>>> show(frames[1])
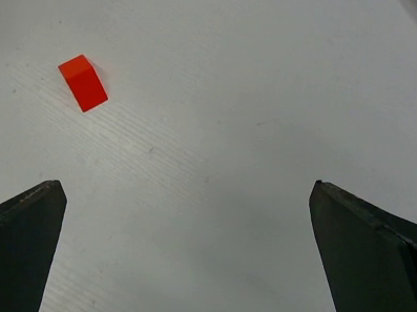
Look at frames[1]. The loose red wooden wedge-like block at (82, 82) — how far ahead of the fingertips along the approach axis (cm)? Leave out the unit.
17.4
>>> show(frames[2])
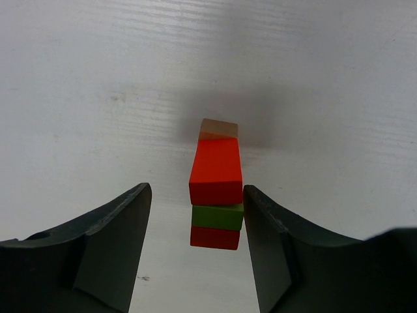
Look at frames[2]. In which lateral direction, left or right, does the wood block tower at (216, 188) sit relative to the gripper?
right
